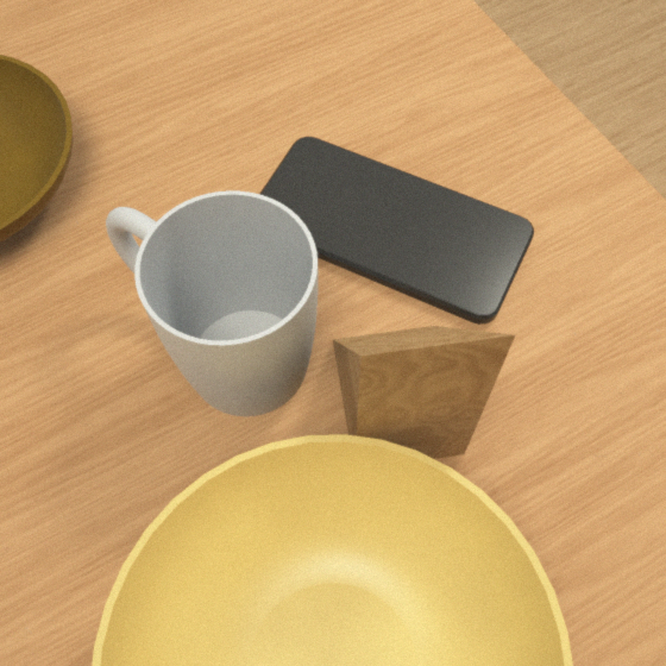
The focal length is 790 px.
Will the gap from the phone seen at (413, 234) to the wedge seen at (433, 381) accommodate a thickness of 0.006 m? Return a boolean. true
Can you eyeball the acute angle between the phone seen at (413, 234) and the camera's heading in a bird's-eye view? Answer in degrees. 63
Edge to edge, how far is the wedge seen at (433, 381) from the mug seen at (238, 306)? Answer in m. 0.011
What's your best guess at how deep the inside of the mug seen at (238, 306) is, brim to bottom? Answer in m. 0.085
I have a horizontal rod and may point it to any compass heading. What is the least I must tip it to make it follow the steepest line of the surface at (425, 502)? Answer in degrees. 56
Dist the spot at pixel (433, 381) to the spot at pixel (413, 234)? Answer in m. 0.145
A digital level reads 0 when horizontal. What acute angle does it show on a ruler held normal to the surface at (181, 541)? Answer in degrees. 31
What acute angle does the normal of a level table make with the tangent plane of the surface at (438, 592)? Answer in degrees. 58
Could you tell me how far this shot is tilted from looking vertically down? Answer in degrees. 28
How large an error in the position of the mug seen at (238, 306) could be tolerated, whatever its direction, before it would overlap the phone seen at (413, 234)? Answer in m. 0.038
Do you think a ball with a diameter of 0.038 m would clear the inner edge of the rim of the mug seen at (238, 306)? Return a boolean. true
